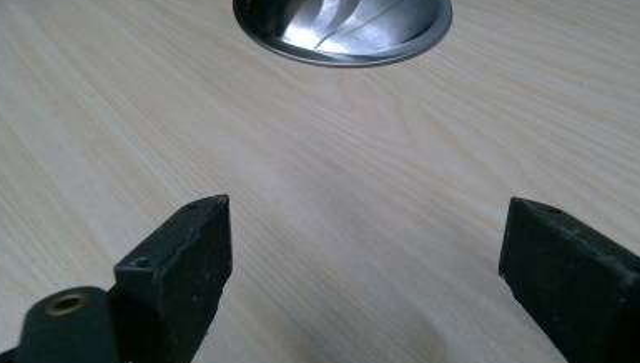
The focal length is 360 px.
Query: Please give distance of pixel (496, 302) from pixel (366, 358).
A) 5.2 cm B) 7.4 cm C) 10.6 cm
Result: A)
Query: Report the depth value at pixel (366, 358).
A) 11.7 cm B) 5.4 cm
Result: A)
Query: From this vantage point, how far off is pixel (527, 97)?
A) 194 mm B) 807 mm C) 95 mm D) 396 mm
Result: A)
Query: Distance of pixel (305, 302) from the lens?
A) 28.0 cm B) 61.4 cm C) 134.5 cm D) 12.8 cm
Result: D)
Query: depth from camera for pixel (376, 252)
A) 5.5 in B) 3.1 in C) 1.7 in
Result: A)
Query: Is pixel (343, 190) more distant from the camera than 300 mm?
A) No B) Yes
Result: A)
